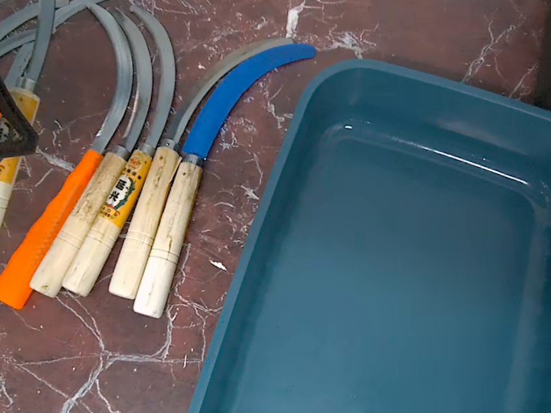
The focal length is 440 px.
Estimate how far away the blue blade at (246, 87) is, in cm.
43.1
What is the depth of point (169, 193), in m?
0.394
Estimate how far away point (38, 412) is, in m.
0.360
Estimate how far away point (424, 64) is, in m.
0.433
